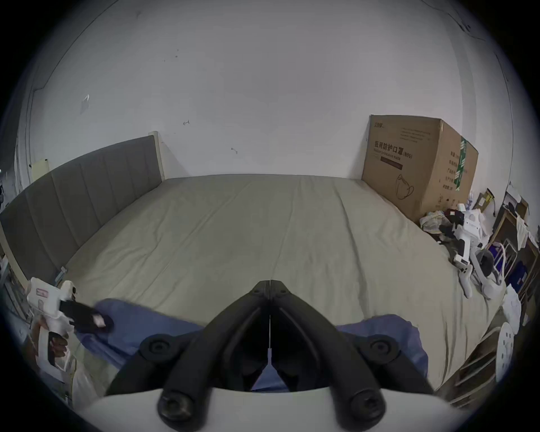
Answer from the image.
Prompt: Looking at this photo, what's the depth of the spot at (403, 150) in cm? Answer in a sentence.
Response: The camera sees the spot at (403, 150) at a depth of 58.6 cm.

Prompt: distance camera the spot at (374, 305)
In cm, please. Answer in a sentence.
Response: The z-distance from the camera to the spot at (374, 305) is 25.5 cm.

Prompt: Of the spot at (340, 308) and the spot at (364, 146), which sits deeper in the scene? Answer in a sentence.
Response: Seen from the camera, of the spot at (340, 308) and the spot at (364, 146) the further one is the spot at (364, 146).

Prompt: How much distance lies between the spot at (256, 143) and the spot at (364, 146), point to point in cm? Answer in a sentence.
Response: The spot at (364, 146) lies at a distance from the spot at (256, 143) of about 75.6 cm.

Prompt: Where along the depth axis is the spot at (256, 143), counting from the camera in cm? Answer in a sentence.
Response: The distance from the camera to the spot at (256, 143) is 95.4 cm.

Prompt: Range to the spot at (230, 165) in cm? Answer in a sentence.
Response: From the viewpoint of this photo, the spot at (230, 165) is 102.7 cm away.

